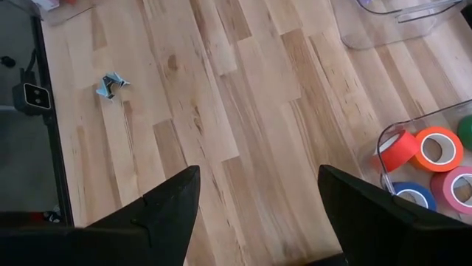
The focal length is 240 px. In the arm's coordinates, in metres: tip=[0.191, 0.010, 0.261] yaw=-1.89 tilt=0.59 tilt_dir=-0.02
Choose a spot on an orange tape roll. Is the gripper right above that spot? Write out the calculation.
Orange tape roll: pixel (441, 135)
Where the gripper would land: (281, 180)
Error right in the picture ≈ 0.220 m
Error up in the picture ≈ 0.059 m
Picture right, in the arm's axes = (cos(yaw), sin(yaw)) = (cos(-1.89), sin(-1.89)) = (-0.314, -0.949)
Picture up, in the arm's axes = (-sin(yaw), cos(yaw)) = (0.949, -0.314)
Move = error right × picture right + error up × picture up = 0.220 × (-0.314, -0.949) + 0.059 × (0.949, -0.314) = (-0.013, -0.227) m
Target = tip + move = (0.191, 0.010) + (-0.013, -0.227) = (0.178, -0.217) m
Length of the move = √((-0.013)² + (-0.227)²) = 0.227 m
Lined up (within 0.02 m)? 0.227 ≥ 0.02, so no
